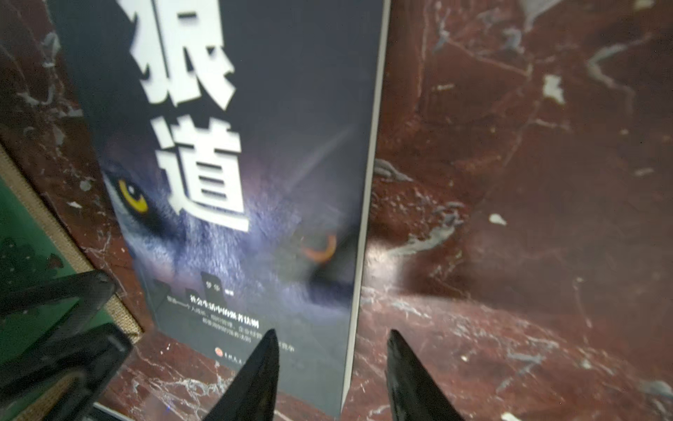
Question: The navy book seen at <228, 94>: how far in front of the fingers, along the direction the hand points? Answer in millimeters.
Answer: ~30 millimeters

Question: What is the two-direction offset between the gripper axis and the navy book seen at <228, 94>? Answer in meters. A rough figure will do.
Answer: 0.04 meters to the left / 0.08 meters up

